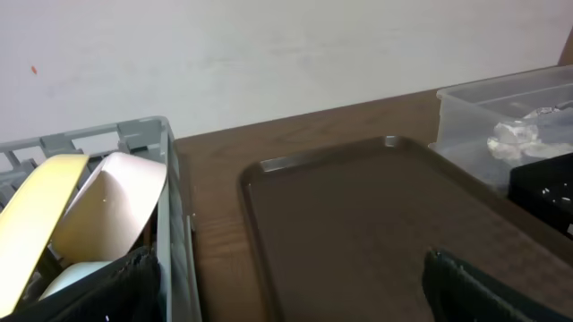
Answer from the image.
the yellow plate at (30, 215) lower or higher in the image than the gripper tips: higher
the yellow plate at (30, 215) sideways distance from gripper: 13.0 cm left
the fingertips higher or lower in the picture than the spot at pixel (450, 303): higher
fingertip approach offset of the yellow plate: 4.8 cm
